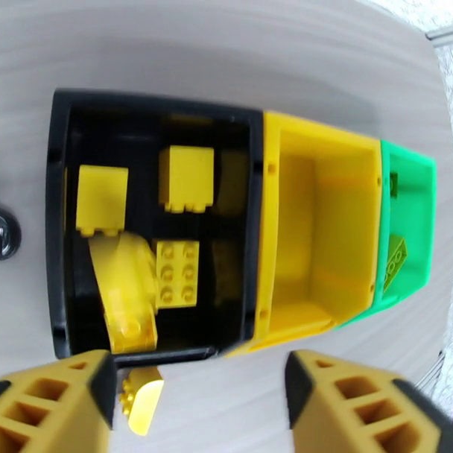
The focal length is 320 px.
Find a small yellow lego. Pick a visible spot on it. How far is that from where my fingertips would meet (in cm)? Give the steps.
Where the fingertips would meet: pixel (199, 373), depth: about 9.0 cm
Small yellow lego: pixel (177, 257), depth: about 22.4 cm
Ahead = object depth - fingertip depth = 22.4 - 9.0 = 13.4 cm
Right of the fingertips: about -1.2 cm
Down from the fingertips: about -2.2 cm
Total distance = sqrt(ahead^2 + right^2 + down^2) = sqrt(13.4^2 + (-1.2)^2 + (-2.2)^2) = 13.6 cm
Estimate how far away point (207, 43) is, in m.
0.242
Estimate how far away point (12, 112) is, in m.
0.192
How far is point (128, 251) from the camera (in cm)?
19.3
